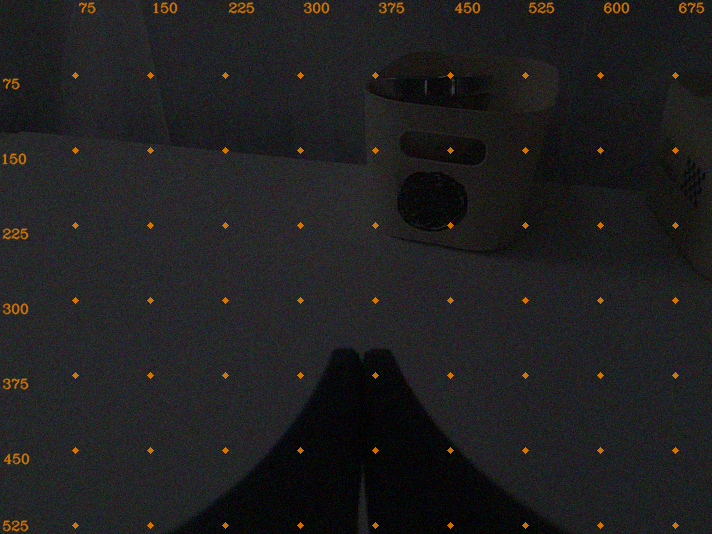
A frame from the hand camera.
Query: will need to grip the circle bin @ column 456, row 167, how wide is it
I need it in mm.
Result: 182 millimeters
